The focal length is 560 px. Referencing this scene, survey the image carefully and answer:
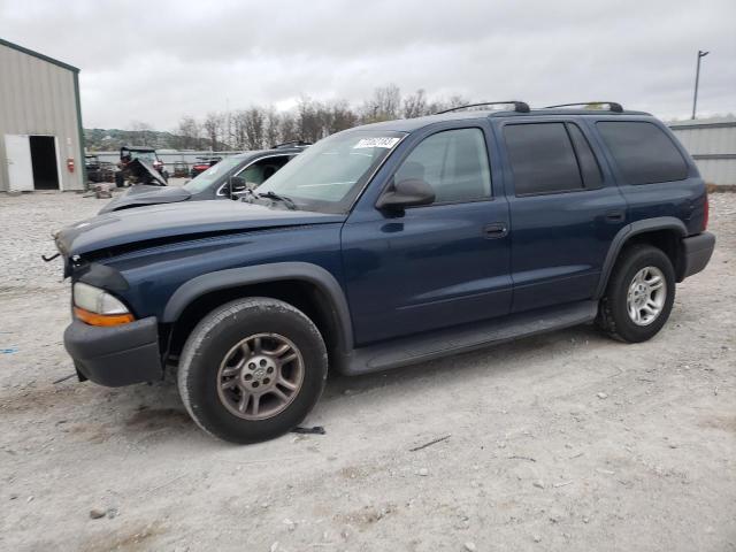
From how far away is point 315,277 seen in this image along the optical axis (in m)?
3.15

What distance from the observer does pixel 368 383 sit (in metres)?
3.99

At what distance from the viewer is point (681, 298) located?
5898 millimetres

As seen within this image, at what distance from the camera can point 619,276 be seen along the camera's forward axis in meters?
4.39

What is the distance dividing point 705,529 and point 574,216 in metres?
2.25

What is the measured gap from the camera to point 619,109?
471 centimetres

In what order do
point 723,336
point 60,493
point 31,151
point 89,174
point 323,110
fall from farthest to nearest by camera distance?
point 323,110, point 89,174, point 31,151, point 723,336, point 60,493

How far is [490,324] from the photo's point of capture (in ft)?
12.8

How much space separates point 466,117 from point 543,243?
3.39 feet

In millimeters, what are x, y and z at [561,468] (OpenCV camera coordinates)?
(987, 981, 2832)

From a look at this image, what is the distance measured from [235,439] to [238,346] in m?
0.53

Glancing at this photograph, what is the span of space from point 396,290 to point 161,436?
164cm

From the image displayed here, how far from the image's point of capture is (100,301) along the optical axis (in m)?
2.83

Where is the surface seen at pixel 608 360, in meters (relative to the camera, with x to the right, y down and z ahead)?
(1.85, 0.65, 4.27)

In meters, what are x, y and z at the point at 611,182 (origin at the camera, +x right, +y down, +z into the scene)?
(1.88, -0.72, 4.30)

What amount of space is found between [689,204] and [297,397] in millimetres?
3656

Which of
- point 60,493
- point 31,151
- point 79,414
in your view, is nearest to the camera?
point 60,493

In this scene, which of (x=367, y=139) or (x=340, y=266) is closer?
(x=340, y=266)

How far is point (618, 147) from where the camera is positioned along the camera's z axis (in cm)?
443

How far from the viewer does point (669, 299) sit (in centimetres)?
468

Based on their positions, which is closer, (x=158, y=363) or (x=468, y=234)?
(x=158, y=363)

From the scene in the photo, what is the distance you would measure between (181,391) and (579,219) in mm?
2948

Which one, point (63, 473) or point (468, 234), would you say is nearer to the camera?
point (63, 473)
